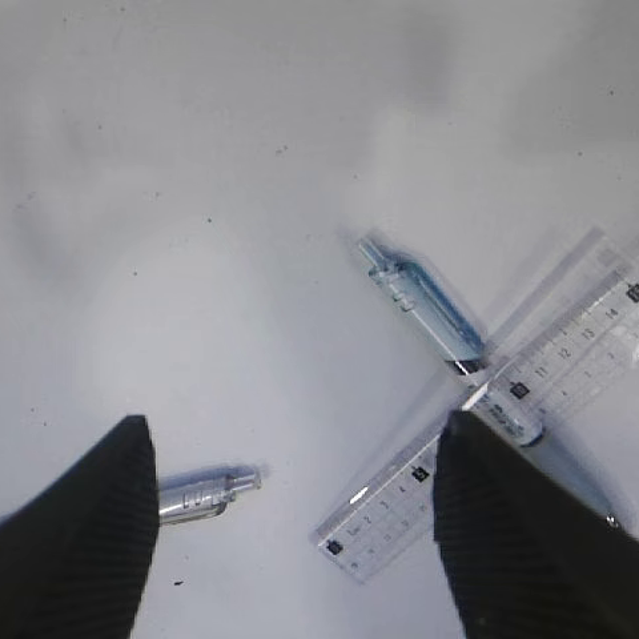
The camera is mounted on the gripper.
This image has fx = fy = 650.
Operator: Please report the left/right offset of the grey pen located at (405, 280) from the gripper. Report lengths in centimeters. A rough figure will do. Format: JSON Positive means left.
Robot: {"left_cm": -4}
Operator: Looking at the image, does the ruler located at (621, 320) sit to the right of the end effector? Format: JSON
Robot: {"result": true}
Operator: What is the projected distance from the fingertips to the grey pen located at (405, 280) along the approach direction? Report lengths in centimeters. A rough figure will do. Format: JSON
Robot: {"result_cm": 11}
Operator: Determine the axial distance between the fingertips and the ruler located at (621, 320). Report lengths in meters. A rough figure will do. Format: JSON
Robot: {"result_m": 0.10}
